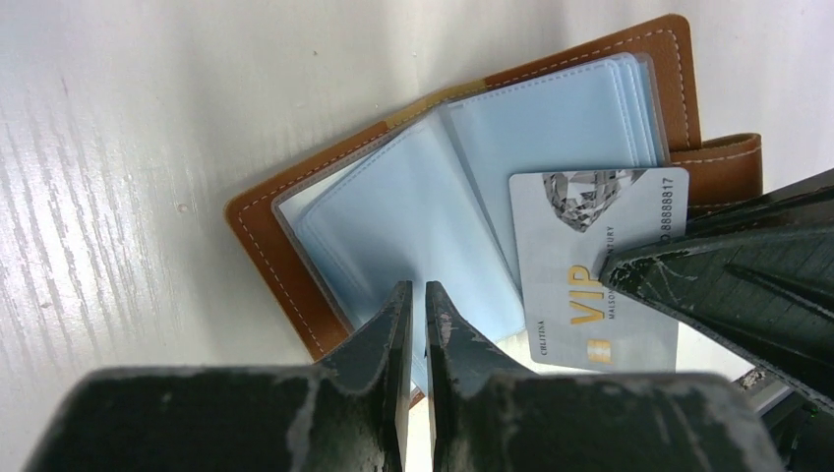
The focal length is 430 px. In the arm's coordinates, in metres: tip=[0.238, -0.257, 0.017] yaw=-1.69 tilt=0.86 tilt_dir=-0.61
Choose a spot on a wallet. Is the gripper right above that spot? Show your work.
Wallet: pixel (282, 213)
Going straight down, the gripper lands at: (403, 282)
Offset right in the picture ~ -0.044 m
Offset up in the picture ~ 0.028 m
Picture right, in the arm's axes = (cos(yaw), sin(yaw)) = (cos(-1.69), sin(-1.69)) = (-0.119, -0.993)
Picture up, in the arm's axes = (-sin(yaw), cos(yaw)) = (0.993, -0.119)
Move = offset right * picture right + offset up * picture up = -0.044 * (-0.119, -0.993) + 0.028 * (0.993, -0.119) = (0.033, 0.040) m
Target = tip + move = (0.238, -0.257) + (0.033, 0.040) = (0.271, -0.217) m
Length of the move = sqrt(0.033**2 + 0.040**2) = 0.052 m
Lined up (within 0.02 m)? 0.052 >= 0.02, so no
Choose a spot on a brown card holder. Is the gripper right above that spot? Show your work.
Brown card holder: pixel (722, 161)
Going straight down, the gripper lands at: (403, 282)
Offset right in the picture ~ 0.072 m
Offset up in the picture ~ 0.043 m
Picture right, in the arm's axes = (cos(yaw), sin(yaw)) = (cos(-1.69), sin(-1.69)) = (-0.119, -0.993)
Picture up, in the arm's axes = (-sin(yaw), cos(yaw)) = (0.993, -0.119)
Move = offset right * picture right + offset up * picture up = 0.072 * (-0.119, -0.993) + 0.043 * (0.993, -0.119) = (0.034, -0.077) m
Target = tip + move = (0.238, -0.257) + (0.034, -0.077) = (0.272, -0.334) m
Length of the move = sqrt(0.034**2 + (-0.077)**2) = 0.084 m
Lined up (within 0.02 m)? 0.084 >= 0.02, so no
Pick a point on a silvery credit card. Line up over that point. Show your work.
Silvery credit card: pixel (589, 213)
Going straight down, the gripper lands at: (403, 282)
Offset right in the picture ~ 0.046 m
Offset up in the picture ~ 0.027 m
Picture right, in the arm's axes = (cos(yaw), sin(yaw)) = (cos(-1.69), sin(-1.69)) = (-0.119, -0.993)
Picture up, in the arm's axes = (-sin(yaw), cos(yaw)) = (0.993, -0.119)
Move = offset right * picture right + offset up * picture up = 0.046 * (-0.119, -0.993) + 0.027 * (0.993, -0.119) = (0.021, -0.049) m
Target = tip + move = (0.238, -0.257) + (0.021, -0.049) = (0.259, -0.306) m
Length of the move = sqrt(0.021**2 + (-0.049)**2) = 0.053 m
Lined up already (within 0.02 m)? 0.053 >= 0.02, so no
